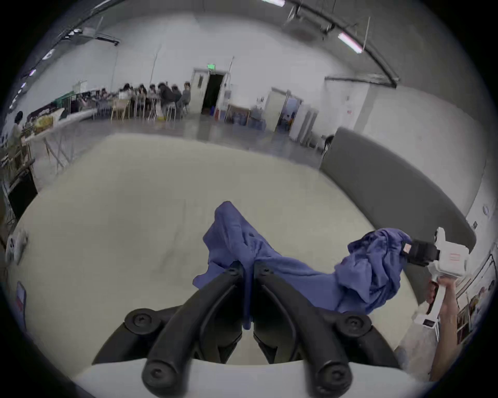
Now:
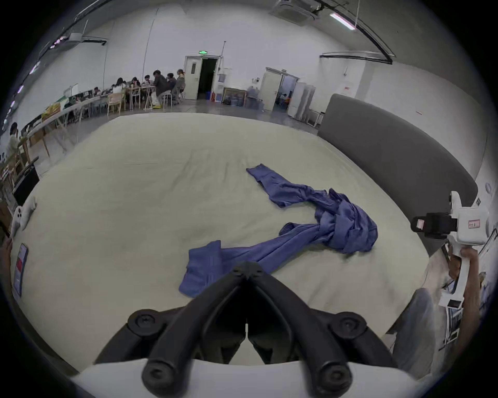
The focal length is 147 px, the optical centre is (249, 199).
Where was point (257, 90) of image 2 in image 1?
[261, 110]
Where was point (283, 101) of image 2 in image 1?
[285, 122]
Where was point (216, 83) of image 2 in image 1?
[221, 99]
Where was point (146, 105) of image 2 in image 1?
[150, 115]
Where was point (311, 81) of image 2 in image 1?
[315, 104]
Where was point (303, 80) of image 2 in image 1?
[307, 102]
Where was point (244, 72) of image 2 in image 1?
[249, 91]
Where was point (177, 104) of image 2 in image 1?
[181, 117]
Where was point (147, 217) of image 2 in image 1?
[138, 303]
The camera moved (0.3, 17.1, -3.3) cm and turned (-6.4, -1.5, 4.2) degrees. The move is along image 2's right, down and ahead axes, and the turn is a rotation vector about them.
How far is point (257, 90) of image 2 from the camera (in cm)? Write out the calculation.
In image 1: (261, 110)
Lens distortion: too large to triangulate
Estimated depth ~ 536.5 cm
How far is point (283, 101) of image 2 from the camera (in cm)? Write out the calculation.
In image 1: (285, 122)
Lens distortion: too large to triangulate
Estimated depth ~ 675.8 cm
